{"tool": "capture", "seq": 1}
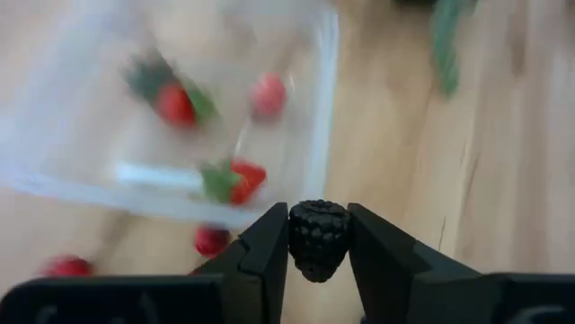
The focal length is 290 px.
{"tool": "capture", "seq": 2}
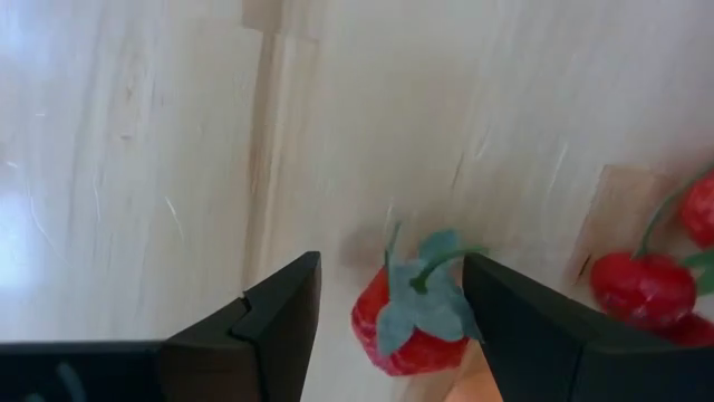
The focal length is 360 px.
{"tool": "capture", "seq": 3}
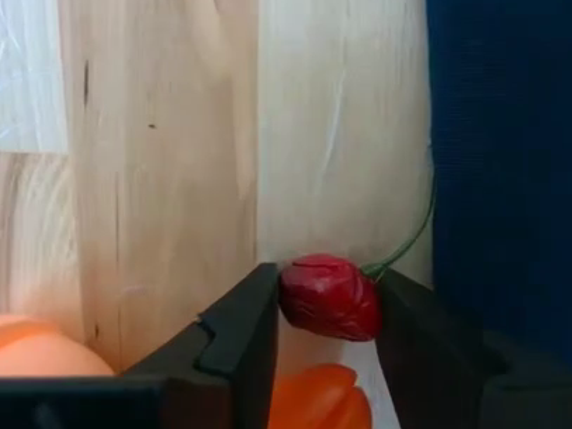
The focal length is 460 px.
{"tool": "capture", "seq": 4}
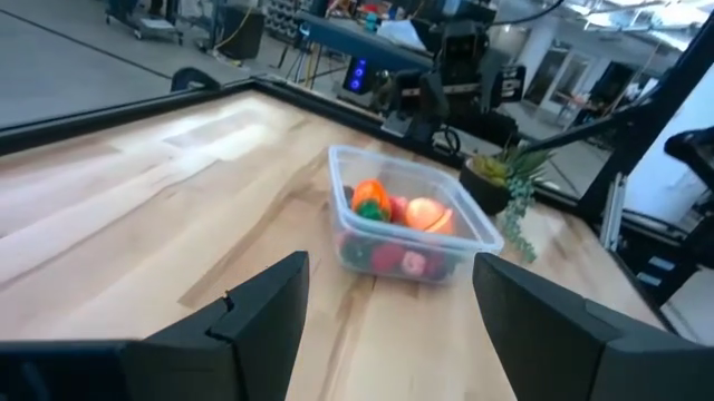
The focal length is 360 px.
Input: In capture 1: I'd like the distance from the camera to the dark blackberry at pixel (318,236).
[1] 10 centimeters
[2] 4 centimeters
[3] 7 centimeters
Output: 1
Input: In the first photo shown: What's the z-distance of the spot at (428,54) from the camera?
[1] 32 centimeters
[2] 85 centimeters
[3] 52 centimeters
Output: 1
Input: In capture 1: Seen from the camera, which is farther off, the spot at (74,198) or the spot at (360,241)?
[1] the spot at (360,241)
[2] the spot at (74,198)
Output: 2
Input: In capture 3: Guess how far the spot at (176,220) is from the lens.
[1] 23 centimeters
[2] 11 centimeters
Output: 2
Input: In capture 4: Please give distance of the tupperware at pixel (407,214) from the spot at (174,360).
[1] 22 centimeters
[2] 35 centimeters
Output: 2
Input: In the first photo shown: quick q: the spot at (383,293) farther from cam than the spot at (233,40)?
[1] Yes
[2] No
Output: 2
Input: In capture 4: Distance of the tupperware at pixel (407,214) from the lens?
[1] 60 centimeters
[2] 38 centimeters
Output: 2
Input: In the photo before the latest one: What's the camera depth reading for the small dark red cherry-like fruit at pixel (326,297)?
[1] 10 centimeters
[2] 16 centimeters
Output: 1
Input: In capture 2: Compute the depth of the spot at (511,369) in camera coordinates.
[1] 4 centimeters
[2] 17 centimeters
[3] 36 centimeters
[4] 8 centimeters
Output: 4
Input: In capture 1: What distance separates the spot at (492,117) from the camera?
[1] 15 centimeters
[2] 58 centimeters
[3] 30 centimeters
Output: 3
